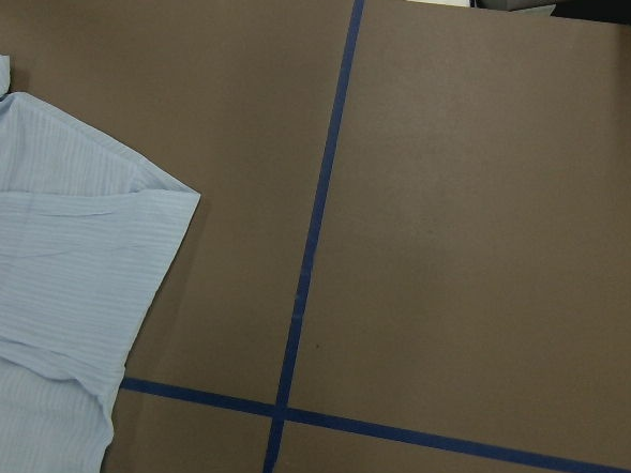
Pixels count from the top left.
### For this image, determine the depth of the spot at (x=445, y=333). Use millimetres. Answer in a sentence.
The spot at (x=445, y=333) appears at a camera distance of 412 mm.

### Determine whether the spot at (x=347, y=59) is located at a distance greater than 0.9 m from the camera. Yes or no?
no

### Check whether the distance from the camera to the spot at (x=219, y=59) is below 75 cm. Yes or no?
yes

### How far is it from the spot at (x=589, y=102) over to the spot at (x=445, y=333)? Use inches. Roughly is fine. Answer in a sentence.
The real-world distance between the spot at (x=589, y=102) and the spot at (x=445, y=333) is approximately 10 in.

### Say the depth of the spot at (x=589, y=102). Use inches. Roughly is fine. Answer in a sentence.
The spot at (x=589, y=102) has a depth from the camera of 18 in.

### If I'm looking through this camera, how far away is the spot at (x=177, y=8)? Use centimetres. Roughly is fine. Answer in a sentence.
The spot at (x=177, y=8) lies at roughly 50 cm from the camera.

